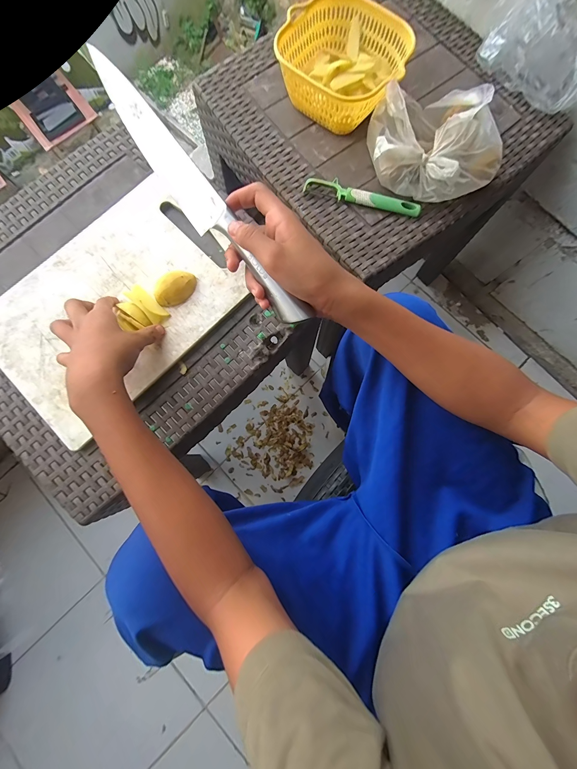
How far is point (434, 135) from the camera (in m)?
0.356
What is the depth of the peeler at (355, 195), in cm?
42.3
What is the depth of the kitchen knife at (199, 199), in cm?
28.5
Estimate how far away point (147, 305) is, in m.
0.373
